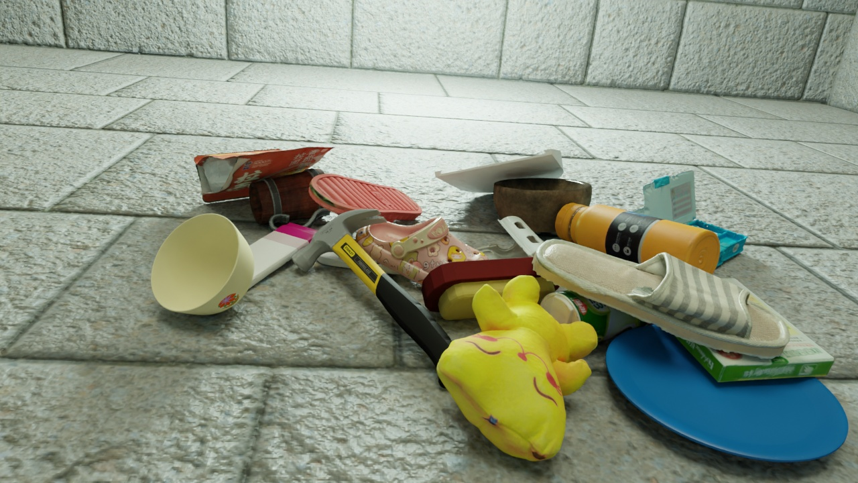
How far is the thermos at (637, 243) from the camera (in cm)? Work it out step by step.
Opposite edges: (555, 217), (719, 256)
Real span across the line of sight ≈ 23.8 cm
Span in the image = √((719 − 555)² + (256 − 217)²) = 169 px
Focal length ≈ 620 px
Distance from the camera = focal length × real span / span in the image = 620 × 23.8 / 169 = 87.3 cm
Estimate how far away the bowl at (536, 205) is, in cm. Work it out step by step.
Opposite edges: (493, 202), (590, 202)
Real span across the line of sight ≈ 16.2 cm
Span in the image = 590 − 493 = 97 px
Distance from the camera = focal length × real span / span in the image = 620 × 16.2 / 97 = 103.5 cm
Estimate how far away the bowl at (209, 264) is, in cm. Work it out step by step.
Opposite edges: (152, 264), (254, 264)
Real span across the line of sight ≈ 11.8 cm
Span in the image = 254 − 152 = 102 px
Distance from the camera = focal length × real span / span in the image = 620 × 11.8 / 102 = 71.7 cm
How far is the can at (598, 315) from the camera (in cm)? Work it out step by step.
Opposite edges: (541, 302), (644, 323)
Real span across the line of sight ≈ 12.2 cm
Span in the image = √((644 − 541)² + (323 − 302)²) = 105 px
Distance from the camera = focal length × real span / span in the image = 620 × 12.2 / 105 = 72.0 cm
